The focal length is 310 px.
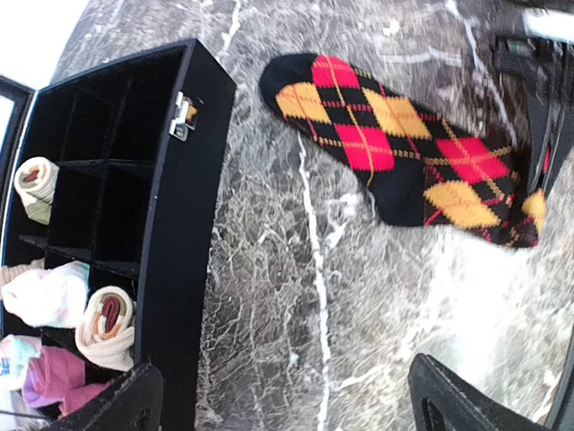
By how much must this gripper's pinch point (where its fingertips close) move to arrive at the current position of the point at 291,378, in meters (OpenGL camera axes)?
(0.007, -0.068, -0.119)

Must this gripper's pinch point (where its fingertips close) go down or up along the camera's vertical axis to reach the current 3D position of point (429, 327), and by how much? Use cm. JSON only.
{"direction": "down", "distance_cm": 2.3}

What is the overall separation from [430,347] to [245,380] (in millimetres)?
144

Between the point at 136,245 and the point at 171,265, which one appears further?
the point at 136,245

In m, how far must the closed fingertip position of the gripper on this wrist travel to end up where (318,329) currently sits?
0.12

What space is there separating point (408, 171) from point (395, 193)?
18 mm

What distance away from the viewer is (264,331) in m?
0.22

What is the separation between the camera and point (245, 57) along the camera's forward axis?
0.27 meters

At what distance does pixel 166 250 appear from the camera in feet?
0.63

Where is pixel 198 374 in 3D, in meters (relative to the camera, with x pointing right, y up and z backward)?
(-0.069, -0.135, -0.235)

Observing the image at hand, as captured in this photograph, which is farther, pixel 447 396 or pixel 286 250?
pixel 286 250

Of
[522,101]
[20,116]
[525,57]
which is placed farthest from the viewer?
[20,116]

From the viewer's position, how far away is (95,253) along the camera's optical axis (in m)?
0.22

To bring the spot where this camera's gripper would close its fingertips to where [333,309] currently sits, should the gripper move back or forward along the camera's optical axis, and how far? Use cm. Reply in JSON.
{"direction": "forward", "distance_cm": 11.8}

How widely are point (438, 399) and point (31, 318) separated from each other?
10.77 inches

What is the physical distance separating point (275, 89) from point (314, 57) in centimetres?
4.4

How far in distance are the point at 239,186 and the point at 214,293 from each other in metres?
0.09

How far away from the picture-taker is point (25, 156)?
26.1cm

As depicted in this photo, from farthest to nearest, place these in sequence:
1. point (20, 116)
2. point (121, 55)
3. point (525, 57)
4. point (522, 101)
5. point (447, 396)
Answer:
1. point (121, 55)
2. point (20, 116)
3. point (522, 101)
4. point (525, 57)
5. point (447, 396)

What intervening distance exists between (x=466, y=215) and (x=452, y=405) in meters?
0.16

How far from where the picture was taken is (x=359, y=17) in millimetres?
237

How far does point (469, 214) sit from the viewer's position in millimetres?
188

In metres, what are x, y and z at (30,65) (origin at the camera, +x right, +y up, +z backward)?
(-0.434, 0.264, -0.368)

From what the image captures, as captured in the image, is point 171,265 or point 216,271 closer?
point 171,265

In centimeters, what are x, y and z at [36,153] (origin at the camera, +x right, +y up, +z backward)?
(-27.6, 7.2, -26.9)

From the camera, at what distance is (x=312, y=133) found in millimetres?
231

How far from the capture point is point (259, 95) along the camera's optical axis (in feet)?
0.83
